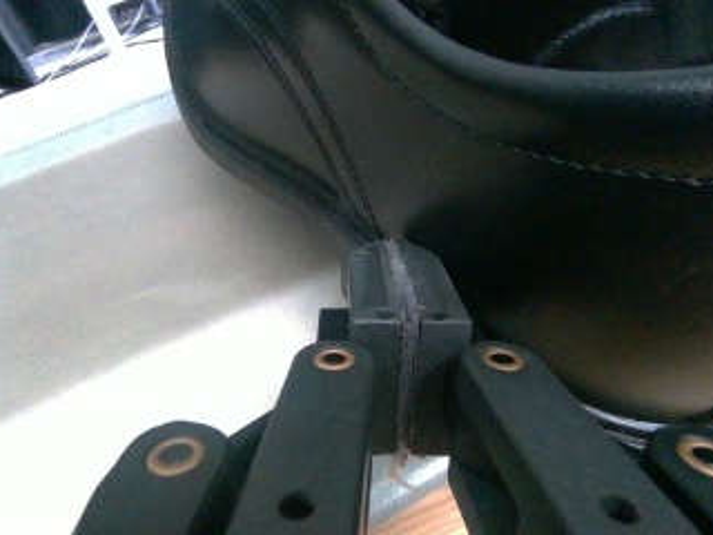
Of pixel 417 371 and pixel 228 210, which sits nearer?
pixel 417 371

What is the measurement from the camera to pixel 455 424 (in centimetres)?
8.1

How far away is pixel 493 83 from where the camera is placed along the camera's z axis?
0.070m

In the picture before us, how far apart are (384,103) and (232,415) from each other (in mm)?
107

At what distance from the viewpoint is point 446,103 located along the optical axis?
7.7 cm

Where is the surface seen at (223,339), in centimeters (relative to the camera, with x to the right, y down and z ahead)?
(-4.6, 2.5, 16.6)

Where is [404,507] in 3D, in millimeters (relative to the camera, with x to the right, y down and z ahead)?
(13, 63, 127)

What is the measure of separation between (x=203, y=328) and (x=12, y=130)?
19.3 centimetres

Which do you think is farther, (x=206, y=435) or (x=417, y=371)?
(x=417, y=371)

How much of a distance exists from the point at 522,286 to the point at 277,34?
0.067m

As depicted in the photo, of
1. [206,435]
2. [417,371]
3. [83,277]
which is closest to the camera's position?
[206,435]

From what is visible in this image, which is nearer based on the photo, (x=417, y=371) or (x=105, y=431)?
(x=417, y=371)

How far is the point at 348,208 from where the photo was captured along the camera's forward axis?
0.370 feet

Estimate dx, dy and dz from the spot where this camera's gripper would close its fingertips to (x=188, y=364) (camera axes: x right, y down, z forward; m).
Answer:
(-0.064, 0.025, 0.048)

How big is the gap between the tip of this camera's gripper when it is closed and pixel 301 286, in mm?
69

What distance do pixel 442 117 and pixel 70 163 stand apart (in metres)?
0.227

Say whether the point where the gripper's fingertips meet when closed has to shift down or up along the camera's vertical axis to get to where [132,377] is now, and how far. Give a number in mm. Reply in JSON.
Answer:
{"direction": "down", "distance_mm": 30}

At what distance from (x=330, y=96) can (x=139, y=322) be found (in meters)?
0.123

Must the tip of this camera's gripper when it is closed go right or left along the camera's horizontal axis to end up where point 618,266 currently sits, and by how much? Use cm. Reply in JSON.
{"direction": "right", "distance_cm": 4.1}

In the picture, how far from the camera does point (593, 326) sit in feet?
0.276

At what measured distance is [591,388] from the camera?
3.66 inches

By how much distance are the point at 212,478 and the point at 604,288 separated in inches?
3.07

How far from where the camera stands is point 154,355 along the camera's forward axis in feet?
0.542

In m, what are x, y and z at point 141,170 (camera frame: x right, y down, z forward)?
(-0.103, -0.046, 0.229)

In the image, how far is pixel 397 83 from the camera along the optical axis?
80mm

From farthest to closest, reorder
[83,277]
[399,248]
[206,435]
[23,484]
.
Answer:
[83,277]
[23,484]
[399,248]
[206,435]

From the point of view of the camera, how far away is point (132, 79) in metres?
0.278
